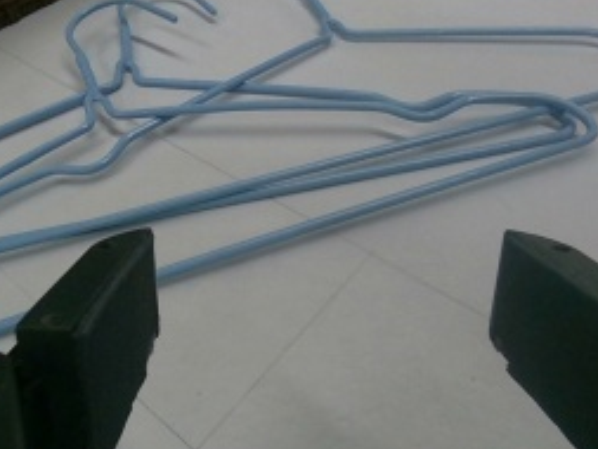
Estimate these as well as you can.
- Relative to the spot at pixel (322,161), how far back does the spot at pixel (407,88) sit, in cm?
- By about 3.6 cm.
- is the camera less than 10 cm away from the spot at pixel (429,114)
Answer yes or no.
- no
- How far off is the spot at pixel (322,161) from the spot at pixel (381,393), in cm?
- Looks like 10.6 cm.
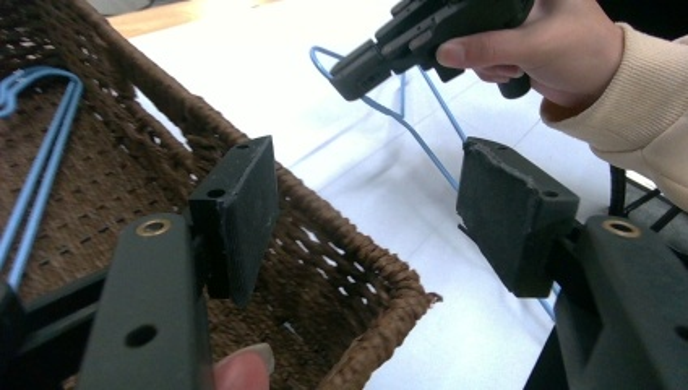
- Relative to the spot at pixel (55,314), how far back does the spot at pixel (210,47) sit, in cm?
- By about 34.4 cm.
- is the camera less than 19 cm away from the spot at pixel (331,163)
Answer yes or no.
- no
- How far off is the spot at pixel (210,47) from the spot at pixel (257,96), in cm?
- Looks like 10.5 cm.
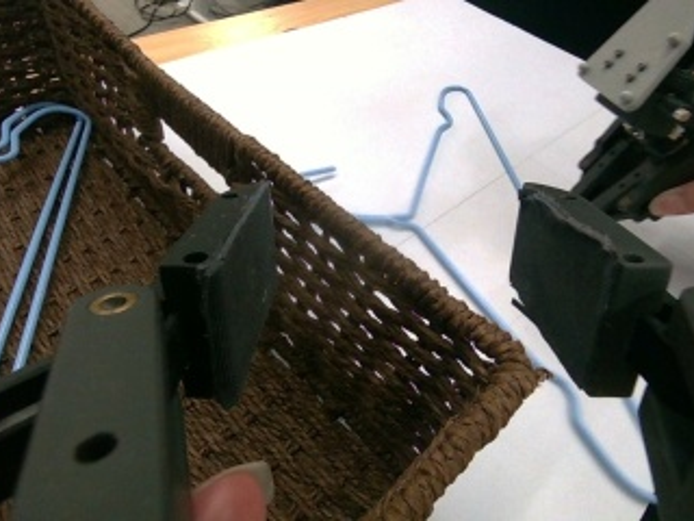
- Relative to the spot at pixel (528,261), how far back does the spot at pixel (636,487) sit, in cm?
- By about 12.8 cm.
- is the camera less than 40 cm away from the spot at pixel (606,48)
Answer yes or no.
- yes
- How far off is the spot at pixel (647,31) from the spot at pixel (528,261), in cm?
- Looks like 21.9 cm.
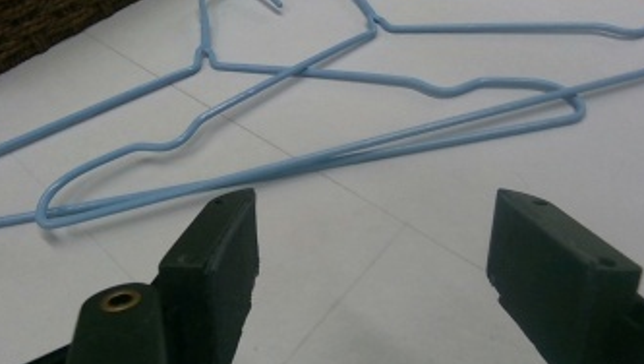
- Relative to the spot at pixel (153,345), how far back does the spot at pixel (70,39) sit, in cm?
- By about 25.6 cm.
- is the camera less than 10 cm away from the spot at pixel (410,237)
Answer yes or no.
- no
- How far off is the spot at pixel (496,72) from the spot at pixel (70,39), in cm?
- Looks like 29.5 cm.
